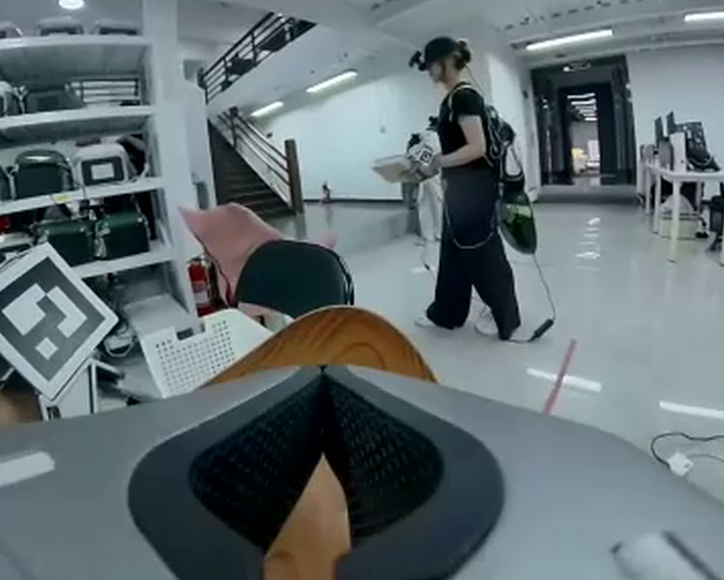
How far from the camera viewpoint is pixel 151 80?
1.362 metres

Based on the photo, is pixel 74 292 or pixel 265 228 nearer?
pixel 74 292

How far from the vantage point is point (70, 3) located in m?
1.091

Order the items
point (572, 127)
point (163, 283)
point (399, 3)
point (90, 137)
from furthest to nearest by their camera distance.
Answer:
1. point (572, 127)
2. point (399, 3)
3. point (163, 283)
4. point (90, 137)

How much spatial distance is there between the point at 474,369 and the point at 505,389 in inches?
7.38

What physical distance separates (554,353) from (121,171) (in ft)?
8.109

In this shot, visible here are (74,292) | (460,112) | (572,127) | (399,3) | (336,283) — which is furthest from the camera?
(572,127)

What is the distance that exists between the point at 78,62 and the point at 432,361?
8.626 ft

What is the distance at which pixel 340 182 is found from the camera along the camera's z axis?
17.768ft

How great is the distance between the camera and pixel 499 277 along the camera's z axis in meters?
1.553

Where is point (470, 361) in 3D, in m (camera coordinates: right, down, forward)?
(0.539, 0.364, 1.551)

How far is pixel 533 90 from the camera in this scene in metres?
4.564

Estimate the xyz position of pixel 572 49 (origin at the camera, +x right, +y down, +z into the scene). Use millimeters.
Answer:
(3541, -3536, 3499)

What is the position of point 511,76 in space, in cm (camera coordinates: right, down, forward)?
(242.3, -311.4, 379.6)

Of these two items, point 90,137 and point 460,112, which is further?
point 90,137

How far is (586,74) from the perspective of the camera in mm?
3972

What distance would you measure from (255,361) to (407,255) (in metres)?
3.080

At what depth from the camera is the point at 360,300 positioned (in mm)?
2350

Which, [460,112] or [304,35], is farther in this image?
[304,35]

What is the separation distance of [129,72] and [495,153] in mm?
2368

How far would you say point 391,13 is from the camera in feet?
8.309

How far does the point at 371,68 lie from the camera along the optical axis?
4.144 meters

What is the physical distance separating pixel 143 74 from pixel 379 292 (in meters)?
2.383
